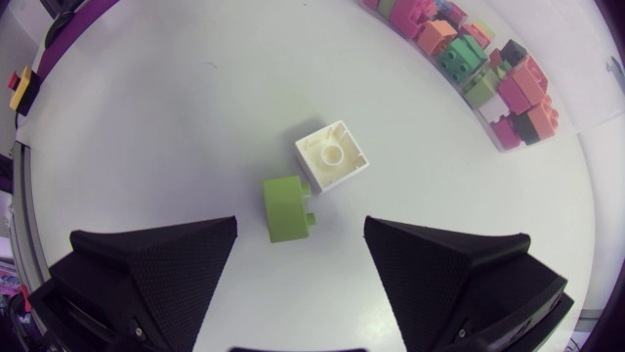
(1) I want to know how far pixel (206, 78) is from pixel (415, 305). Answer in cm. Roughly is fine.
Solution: 20 centimeters.
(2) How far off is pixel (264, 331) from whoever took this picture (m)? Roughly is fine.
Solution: 0.11 meters.
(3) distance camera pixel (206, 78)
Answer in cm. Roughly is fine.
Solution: 16 centimeters.
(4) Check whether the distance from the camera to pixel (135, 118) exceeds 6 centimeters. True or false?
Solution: True.
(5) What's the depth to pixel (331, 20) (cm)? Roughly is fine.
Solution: 18 centimeters.
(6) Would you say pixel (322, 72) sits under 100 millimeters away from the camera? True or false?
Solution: False.
